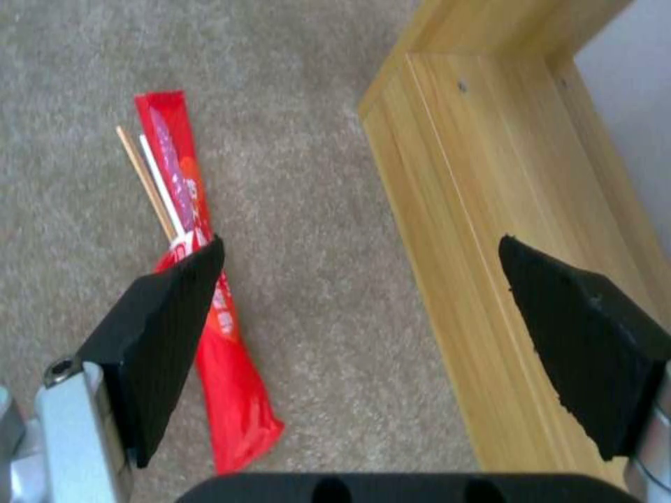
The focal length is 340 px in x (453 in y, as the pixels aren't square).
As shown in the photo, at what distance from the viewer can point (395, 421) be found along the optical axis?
0.34 m

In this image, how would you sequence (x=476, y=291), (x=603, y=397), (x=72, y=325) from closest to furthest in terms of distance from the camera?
(x=603, y=397) → (x=72, y=325) → (x=476, y=291)

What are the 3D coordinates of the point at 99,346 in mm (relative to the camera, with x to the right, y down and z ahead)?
(-51, 16, 73)

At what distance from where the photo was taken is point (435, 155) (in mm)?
347

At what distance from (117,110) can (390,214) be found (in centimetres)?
28.8

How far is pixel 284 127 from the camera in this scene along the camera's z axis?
375 mm

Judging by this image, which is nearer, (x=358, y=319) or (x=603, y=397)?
(x=603, y=397)

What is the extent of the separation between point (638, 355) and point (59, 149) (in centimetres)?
35.7

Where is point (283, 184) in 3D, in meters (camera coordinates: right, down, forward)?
(-0.055, -0.050, 0.354)

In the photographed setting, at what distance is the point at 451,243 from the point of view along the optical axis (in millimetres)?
349

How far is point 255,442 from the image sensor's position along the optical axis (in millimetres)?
262

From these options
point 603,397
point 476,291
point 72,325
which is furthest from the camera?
point 476,291

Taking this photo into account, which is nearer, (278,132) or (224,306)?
(224,306)

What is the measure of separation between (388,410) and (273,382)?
0.388 ft

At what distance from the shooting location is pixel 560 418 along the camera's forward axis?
11.70 inches

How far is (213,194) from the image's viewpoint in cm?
31.8

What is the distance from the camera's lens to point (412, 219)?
0.39 meters

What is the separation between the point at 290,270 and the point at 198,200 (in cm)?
9.7

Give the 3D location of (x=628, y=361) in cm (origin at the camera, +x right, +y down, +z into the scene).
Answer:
(6.4, 1.9, 7.4)

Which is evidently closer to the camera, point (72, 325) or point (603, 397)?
point (603, 397)

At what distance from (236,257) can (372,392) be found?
163 mm

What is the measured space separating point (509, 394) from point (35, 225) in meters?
0.41

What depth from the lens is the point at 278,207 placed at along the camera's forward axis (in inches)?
13.56
